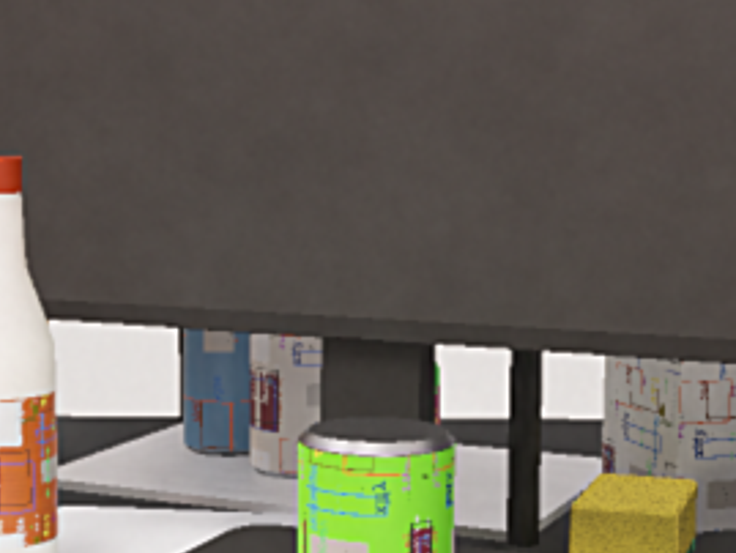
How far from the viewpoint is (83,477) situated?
1.200 metres

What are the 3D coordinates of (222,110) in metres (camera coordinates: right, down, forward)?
(-0.076, -0.087, 0.951)

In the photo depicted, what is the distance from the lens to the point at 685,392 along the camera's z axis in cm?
109.0

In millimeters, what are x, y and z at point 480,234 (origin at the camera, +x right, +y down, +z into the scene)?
(55, -21, 905)

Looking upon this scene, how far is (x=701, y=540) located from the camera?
1.086 metres

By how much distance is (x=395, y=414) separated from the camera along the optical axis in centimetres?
94.2

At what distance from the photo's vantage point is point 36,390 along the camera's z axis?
0.879 meters

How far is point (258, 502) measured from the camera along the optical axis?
1.137 metres

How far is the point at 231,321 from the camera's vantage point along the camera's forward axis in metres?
0.962

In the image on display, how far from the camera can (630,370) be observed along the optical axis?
3.759ft

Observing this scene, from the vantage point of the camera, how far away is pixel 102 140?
98.0 cm

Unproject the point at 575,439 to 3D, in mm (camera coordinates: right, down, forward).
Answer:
(157, 124, 1389)
